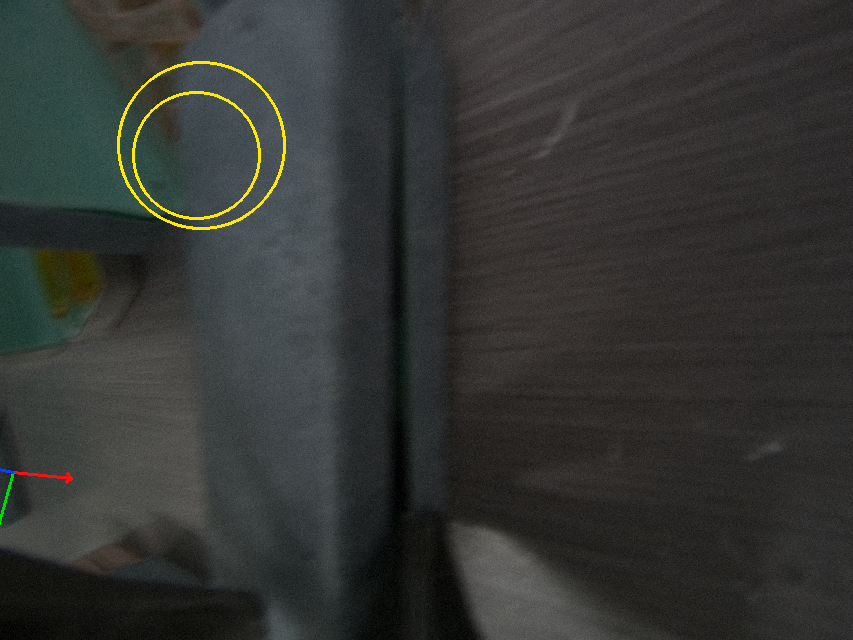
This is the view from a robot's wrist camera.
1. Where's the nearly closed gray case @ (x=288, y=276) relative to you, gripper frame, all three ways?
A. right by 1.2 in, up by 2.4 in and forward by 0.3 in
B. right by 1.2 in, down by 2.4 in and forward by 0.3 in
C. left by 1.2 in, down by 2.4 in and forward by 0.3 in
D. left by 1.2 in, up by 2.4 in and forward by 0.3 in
D.
